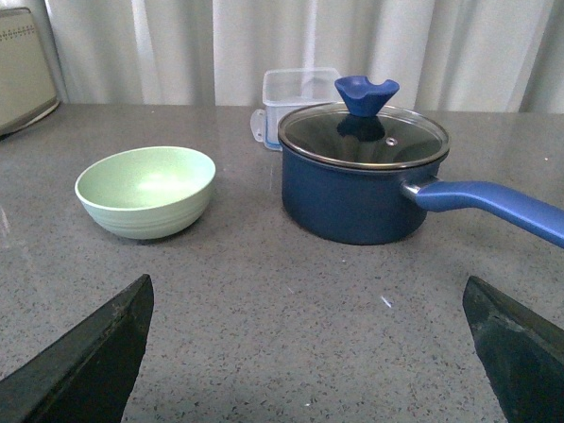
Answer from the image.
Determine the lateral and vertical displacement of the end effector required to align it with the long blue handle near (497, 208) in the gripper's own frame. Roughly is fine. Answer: Go 0.15 m right and 0.06 m down.
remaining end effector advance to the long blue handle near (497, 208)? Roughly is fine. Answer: 0.15 m along the approach axis.
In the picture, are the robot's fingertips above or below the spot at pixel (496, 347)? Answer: In the picture, the robot's fingertips are above the spot at pixel (496, 347).
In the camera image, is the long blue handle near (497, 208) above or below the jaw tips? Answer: In the camera image, the long blue handle near (497, 208) is above the jaw tips.
